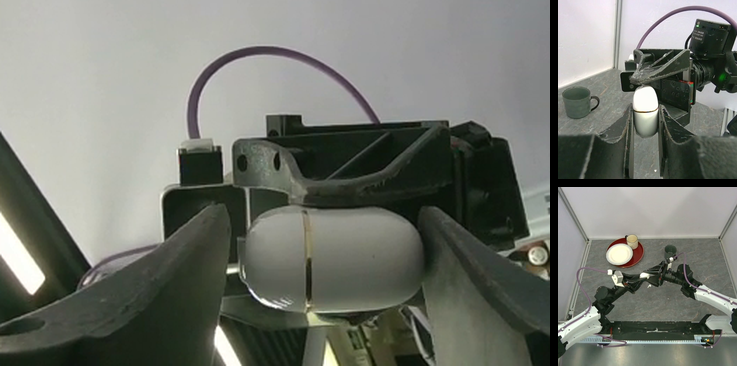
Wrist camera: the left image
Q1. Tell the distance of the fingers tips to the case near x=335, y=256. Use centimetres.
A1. 2.5 cm

